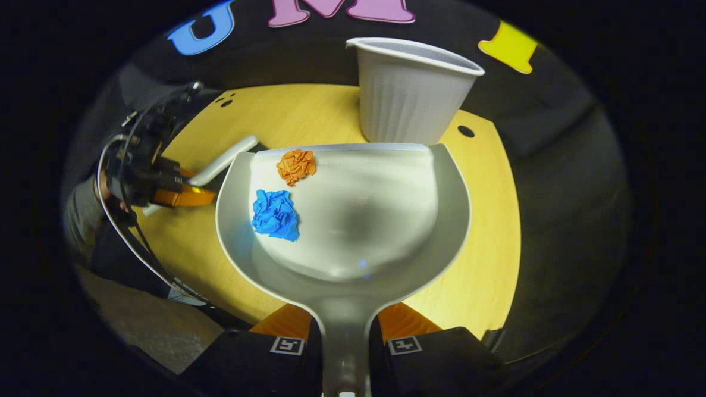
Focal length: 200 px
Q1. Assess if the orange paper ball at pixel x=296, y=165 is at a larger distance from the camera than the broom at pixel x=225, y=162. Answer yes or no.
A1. no

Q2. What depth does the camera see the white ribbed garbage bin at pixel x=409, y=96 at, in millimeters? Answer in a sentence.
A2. The depth is 224 mm.

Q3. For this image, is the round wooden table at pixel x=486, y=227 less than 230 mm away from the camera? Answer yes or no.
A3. no

